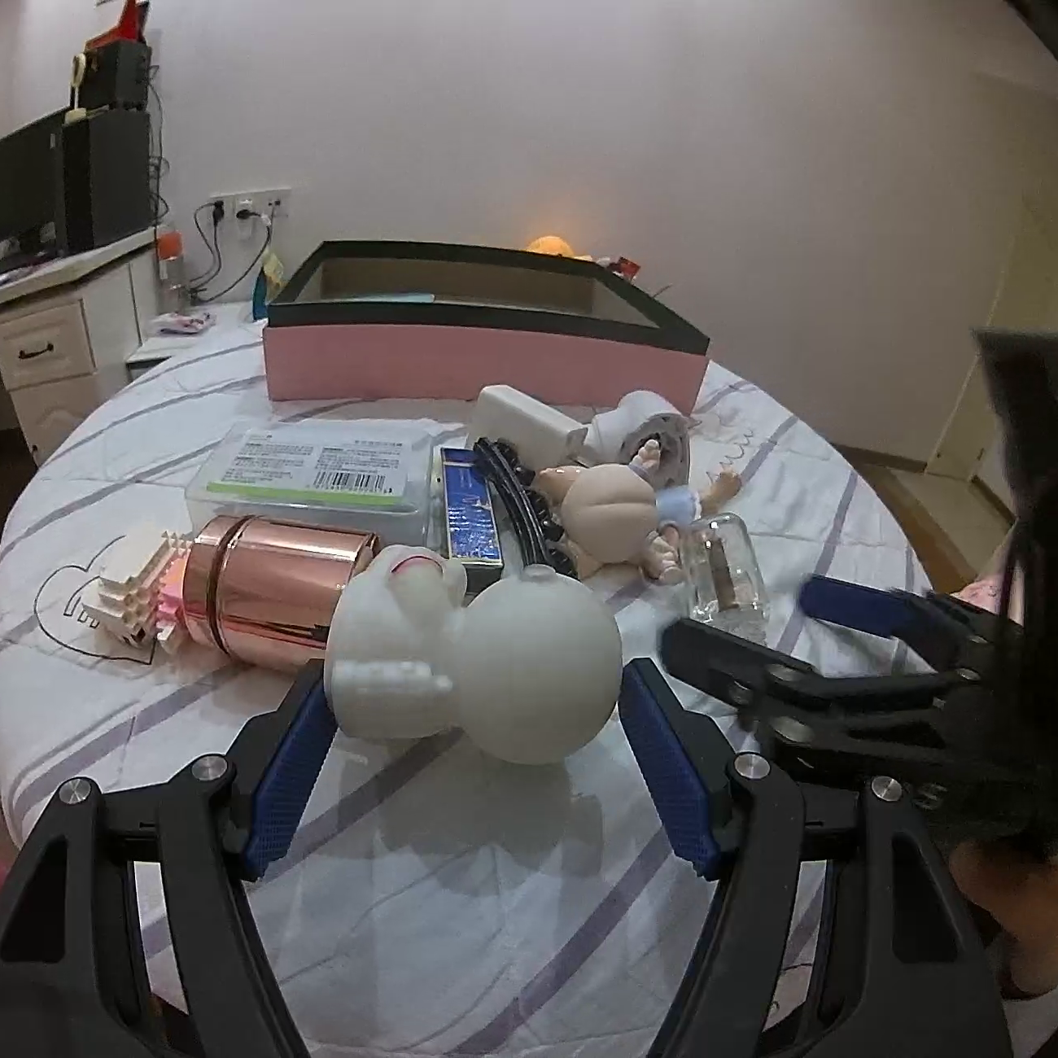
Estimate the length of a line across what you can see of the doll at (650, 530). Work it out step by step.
Physical size: about 4.9 cm
Edges: (631, 462), (665, 583)
Apparent size = sqrt((665 - 631)^2 + (583 - 462)^2) = 126 px
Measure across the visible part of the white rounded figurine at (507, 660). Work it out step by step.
Physical size: about 6.3 cm
Edges: (331, 632), (619, 678)
Apparent size = sqrt((619 - 331)^2 + (678 - 632)^2) = 292 px
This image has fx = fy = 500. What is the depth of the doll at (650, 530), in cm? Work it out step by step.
Depth = focal length * physical size / apparent size = 500 * 4.9 / 126 = 19.4 cm
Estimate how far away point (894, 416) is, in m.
1.86
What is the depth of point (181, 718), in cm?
12.1
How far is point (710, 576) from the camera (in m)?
0.17
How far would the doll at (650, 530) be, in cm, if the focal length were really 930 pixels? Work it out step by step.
Depth = focal length * physical size / apparent size = 930 * 4.9 / 126 = 36.2 cm
